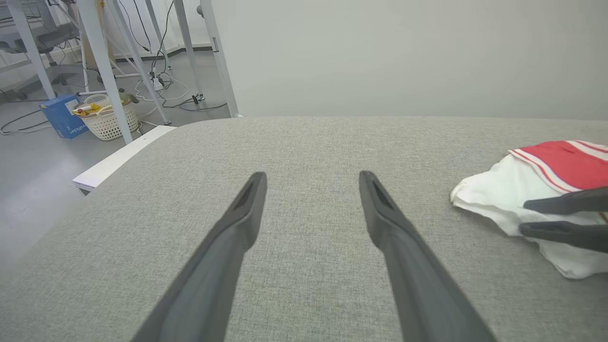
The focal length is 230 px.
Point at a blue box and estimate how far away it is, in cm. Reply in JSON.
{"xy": [61, 115], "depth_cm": 113.0}
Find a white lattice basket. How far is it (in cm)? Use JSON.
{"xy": [109, 126], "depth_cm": 108.7}
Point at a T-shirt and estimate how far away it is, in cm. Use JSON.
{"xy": [498, 194], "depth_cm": 20.6}
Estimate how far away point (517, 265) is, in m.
0.161
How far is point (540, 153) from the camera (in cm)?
24.2
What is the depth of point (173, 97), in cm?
158.0
